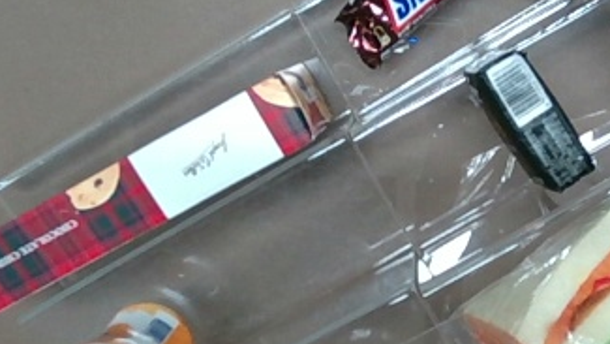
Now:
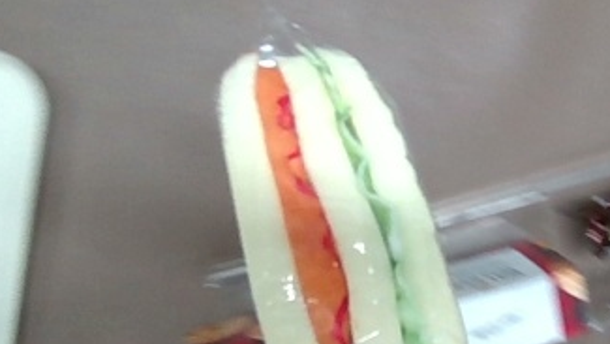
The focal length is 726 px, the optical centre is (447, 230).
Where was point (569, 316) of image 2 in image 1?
[280, 130]
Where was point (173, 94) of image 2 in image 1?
out of view
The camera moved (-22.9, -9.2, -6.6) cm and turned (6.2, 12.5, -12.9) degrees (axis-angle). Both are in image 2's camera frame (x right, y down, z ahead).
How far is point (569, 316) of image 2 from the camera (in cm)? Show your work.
In image 1: (280, 130)
Lens distortion: small
Corrected for the turn = (280, 130) rotated by (-6.2, -12.5, 12.9) degrees = (126, 149)
Shift in x = 126 − 569 = -443 px
Pixels from centre = 126 − 447 = -321 px
Depth = (focal length × move right − pixels from centre × move ahead) ÷ shift = (726 × (-22.9) − (-321) × (-6.6)) ÷ (-443) = (-16625.4 − 2118.6) ÷ (-443) = -18744 ÷ (-443) = 42.3 cm
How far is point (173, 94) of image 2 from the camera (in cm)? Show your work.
In image 1: out of view, so can't triangulate
Estimated depth ≈ 47.1 cm
